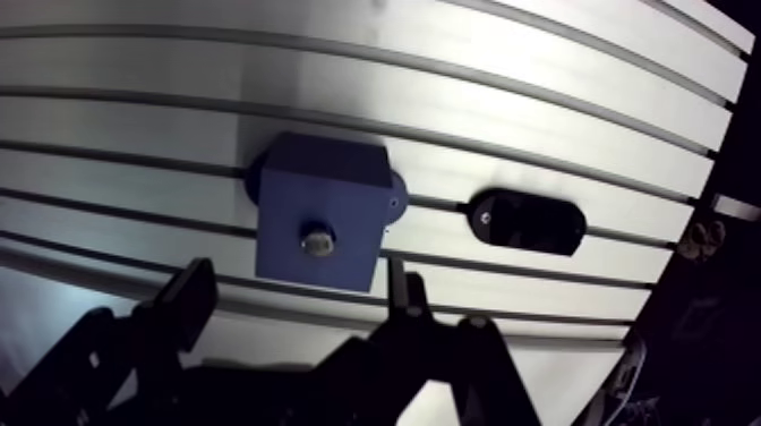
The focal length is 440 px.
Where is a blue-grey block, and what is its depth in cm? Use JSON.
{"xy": [326, 175], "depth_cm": 24.1}
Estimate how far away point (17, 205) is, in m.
0.306
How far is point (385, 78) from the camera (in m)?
0.276
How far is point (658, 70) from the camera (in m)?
0.279
